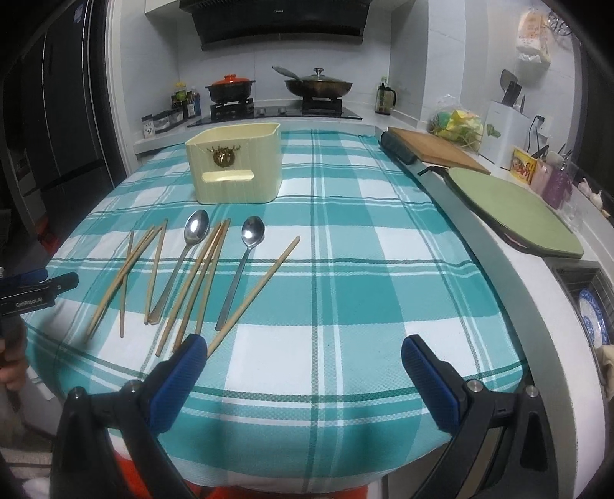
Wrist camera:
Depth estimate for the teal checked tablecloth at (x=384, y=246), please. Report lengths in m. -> approx. 0.323 meters
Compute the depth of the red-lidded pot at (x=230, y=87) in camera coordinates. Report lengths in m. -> approx. 0.804 meters
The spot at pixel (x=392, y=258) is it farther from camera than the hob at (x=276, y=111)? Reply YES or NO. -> NO
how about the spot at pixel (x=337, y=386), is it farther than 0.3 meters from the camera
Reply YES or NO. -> NO
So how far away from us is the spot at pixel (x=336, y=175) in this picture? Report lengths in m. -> approx. 0.491 meters
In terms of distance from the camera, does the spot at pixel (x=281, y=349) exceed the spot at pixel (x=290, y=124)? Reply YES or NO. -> NO
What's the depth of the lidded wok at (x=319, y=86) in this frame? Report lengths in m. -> approx. 0.782 meters
